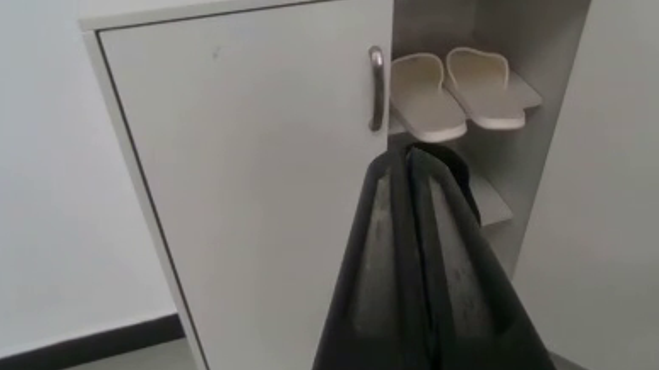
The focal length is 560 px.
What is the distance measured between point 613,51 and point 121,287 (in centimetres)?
83.1

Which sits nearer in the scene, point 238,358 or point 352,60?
point 352,60

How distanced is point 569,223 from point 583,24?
268 millimetres

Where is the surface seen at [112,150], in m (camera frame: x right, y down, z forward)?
(-0.303, -0.049, 0.803)

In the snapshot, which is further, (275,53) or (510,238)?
(510,238)

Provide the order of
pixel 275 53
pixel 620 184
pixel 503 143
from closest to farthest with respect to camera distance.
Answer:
pixel 275 53
pixel 620 184
pixel 503 143

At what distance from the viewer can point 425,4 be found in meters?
0.80

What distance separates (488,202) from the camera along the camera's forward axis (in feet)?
2.78

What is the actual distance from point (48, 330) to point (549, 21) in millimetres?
933

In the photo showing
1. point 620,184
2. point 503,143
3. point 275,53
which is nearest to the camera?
point 275,53

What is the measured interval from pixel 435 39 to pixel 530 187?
263mm

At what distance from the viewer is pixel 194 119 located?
48.5cm

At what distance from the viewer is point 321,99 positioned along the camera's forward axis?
1.684 feet

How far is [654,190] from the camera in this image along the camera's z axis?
628 mm

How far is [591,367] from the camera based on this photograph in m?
0.85

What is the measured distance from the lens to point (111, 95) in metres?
0.44

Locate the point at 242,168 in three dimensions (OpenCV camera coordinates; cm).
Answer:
(-8.2, -1.5, 53.4)

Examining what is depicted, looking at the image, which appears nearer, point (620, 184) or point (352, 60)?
point (352, 60)

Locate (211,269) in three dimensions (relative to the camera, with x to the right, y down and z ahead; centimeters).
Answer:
(-12.5, 9.0, 60.4)

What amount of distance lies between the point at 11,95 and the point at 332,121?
1.461 feet

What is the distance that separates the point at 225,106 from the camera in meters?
0.49

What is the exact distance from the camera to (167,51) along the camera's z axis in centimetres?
44.2

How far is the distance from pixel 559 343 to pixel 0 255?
0.87 metres
